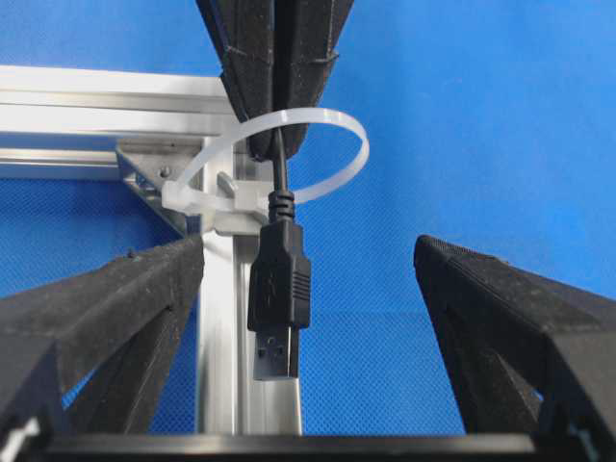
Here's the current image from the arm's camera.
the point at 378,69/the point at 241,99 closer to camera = The point at 241,99
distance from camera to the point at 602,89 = 30.3 centimetres
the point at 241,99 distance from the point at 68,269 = 9.3 centimetres
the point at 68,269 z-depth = 21.3 centimetres
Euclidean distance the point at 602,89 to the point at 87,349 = 29.4 centimetres
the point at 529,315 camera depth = 9.2 centimetres
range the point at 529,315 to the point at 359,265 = 13.7 centimetres
